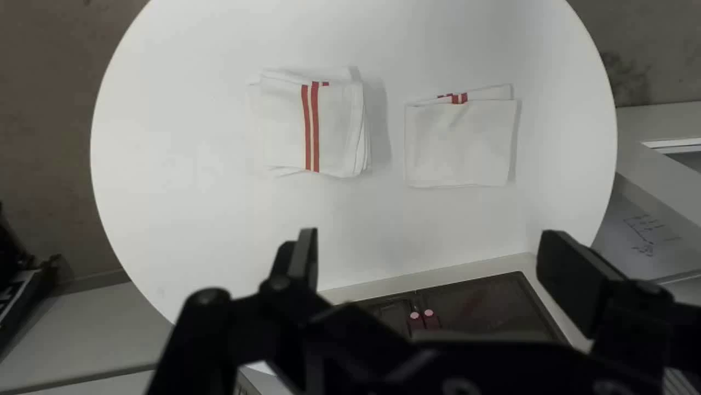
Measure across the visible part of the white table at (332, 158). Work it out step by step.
Actual size ~ 89.8 cm
Opposite edges: (90, 143), (614, 176)
Size in pixels = sqrt((614 - 90)**2 + (176 - 143)**2) = 525 px
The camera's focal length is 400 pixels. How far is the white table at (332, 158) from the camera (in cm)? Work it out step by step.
Depth = focal length * actual size / size in pixels = 400 * 89.8 / 525 = 68.4 cm
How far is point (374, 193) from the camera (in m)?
0.712
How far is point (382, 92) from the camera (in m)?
0.628
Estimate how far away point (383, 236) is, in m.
0.757
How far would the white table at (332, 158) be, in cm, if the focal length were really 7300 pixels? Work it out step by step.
Depth = focal length * actual size / size in pixels = 7300 * 89.8 / 525 = 1248.6 cm
